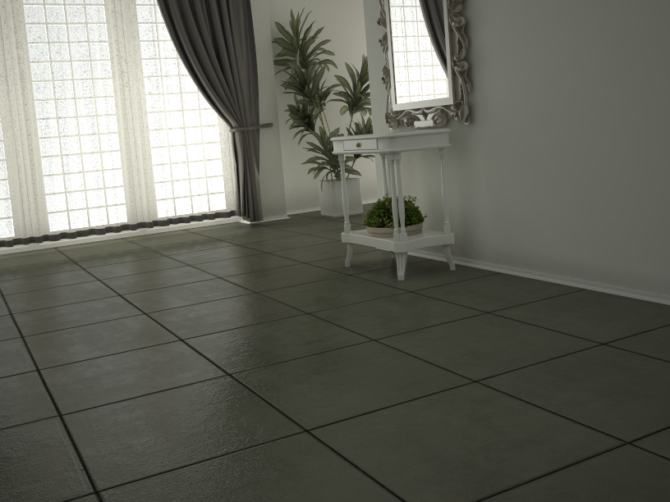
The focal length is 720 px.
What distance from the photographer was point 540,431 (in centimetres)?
199

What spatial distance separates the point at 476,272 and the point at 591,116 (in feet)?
3.62

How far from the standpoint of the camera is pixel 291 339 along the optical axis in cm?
302

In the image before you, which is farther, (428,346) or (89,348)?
(89,348)

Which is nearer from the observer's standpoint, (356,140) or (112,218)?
(356,140)

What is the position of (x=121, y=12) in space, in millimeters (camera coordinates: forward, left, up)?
(6287, 1910, 2127)

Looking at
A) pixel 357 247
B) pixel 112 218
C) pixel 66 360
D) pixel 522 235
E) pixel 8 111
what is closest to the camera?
pixel 66 360

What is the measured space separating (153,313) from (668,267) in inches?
94.5

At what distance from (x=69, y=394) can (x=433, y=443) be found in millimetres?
1335

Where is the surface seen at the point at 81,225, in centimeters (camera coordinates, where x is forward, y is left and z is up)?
(634, 224, 22)

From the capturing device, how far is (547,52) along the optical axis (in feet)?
11.4

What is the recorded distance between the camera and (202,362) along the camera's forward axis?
2.81 m

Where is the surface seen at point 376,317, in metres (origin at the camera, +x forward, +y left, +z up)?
(3.28, -0.18, -0.29)

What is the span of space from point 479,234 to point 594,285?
2.69 feet

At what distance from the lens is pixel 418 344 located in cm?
283

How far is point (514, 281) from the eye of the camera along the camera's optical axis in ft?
12.3

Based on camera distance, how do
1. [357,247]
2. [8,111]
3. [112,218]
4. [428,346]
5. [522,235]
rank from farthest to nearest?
[112,218] → [8,111] → [357,247] → [522,235] → [428,346]

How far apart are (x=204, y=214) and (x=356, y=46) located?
8.57ft

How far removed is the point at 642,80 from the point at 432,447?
1.96 meters

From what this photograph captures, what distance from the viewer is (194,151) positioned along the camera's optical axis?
6.72 meters

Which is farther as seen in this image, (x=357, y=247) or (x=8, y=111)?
(x=8, y=111)

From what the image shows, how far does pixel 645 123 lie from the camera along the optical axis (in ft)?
10.1

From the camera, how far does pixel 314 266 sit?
4.62 meters
